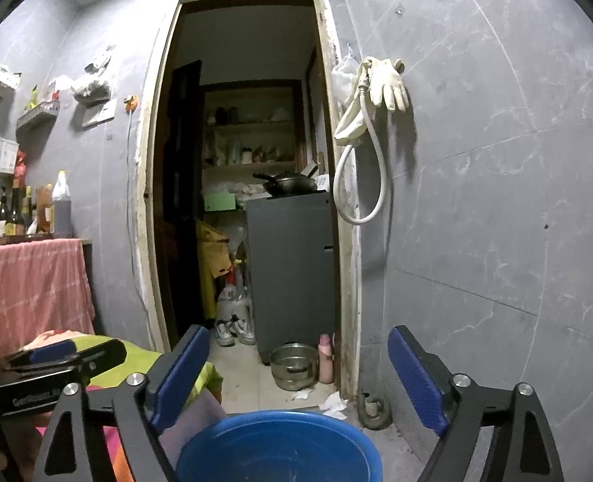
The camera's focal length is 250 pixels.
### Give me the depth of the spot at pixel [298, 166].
205.3 centimeters

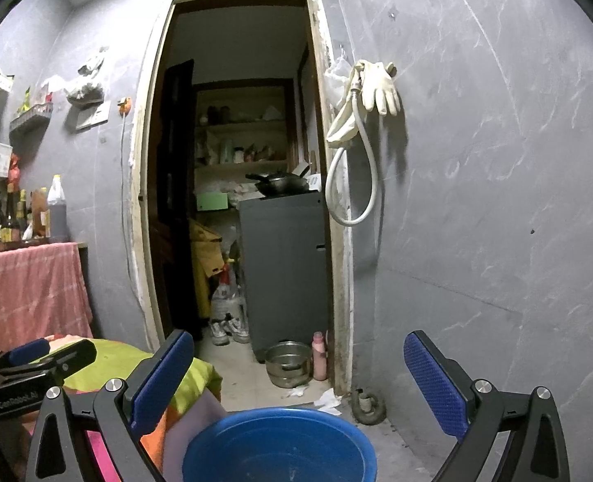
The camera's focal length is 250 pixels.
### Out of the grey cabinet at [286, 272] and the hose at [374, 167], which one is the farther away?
The grey cabinet

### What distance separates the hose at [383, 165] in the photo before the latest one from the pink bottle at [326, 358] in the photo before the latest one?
80.7 centimeters

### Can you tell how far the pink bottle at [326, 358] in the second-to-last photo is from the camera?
100.5 centimeters

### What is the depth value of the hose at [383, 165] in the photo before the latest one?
70.5 centimeters

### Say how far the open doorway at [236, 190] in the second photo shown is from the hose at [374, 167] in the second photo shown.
150.0 centimeters

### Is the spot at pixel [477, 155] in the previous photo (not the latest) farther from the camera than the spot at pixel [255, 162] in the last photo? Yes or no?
No

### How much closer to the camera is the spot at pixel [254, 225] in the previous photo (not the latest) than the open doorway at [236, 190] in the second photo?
88.4 centimeters

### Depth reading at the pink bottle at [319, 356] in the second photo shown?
103.2 centimeters

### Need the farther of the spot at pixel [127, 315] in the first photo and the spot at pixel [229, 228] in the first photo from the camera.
The spot at pixel [229, 228] in the first photo

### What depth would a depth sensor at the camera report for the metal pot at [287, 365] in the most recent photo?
100.5 centimeters

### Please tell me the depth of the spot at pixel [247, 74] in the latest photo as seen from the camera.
185.7 centimeters

